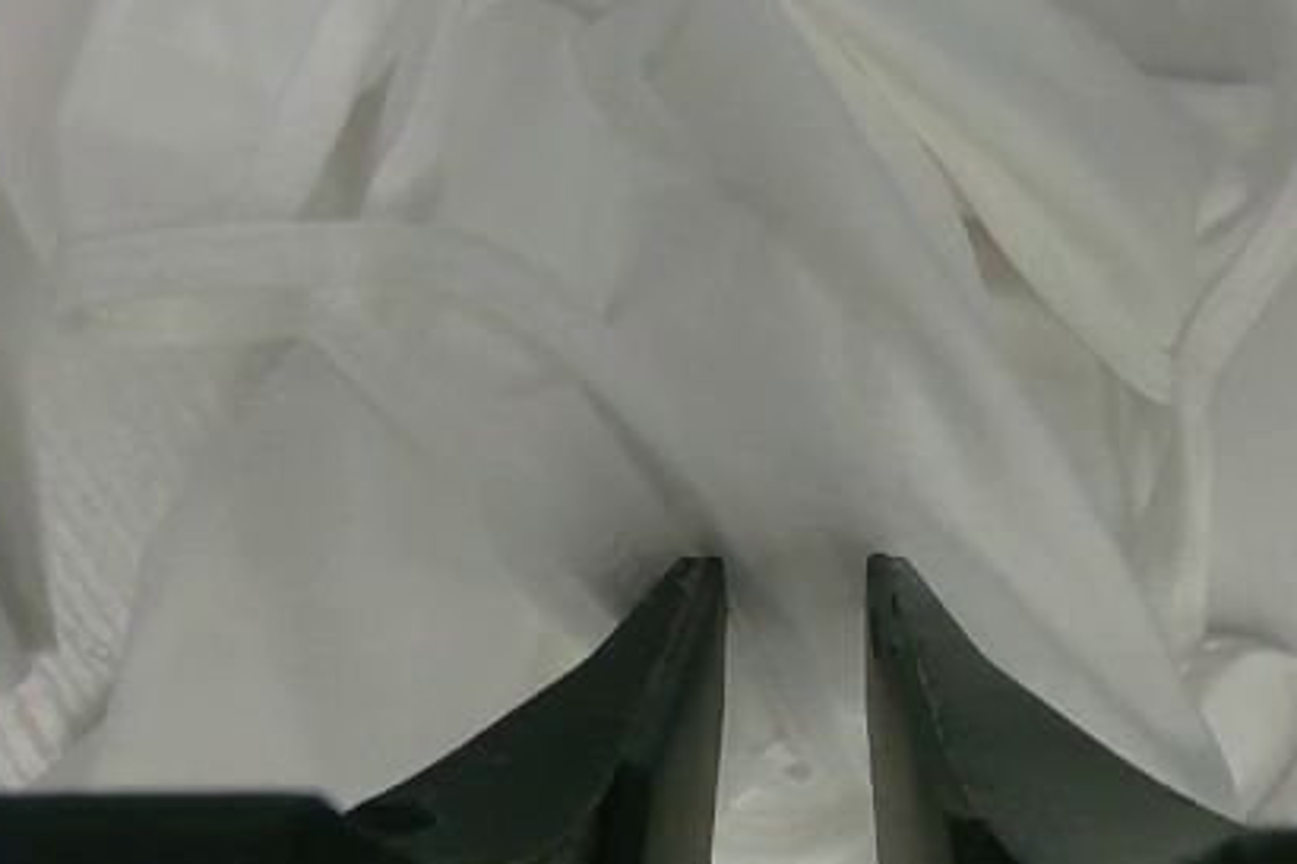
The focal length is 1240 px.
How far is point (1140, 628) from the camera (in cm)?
16.3
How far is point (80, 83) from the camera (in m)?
0.152
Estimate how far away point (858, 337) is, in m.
0.148
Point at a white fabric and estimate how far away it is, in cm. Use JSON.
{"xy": [707, 207], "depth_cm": 14.5}
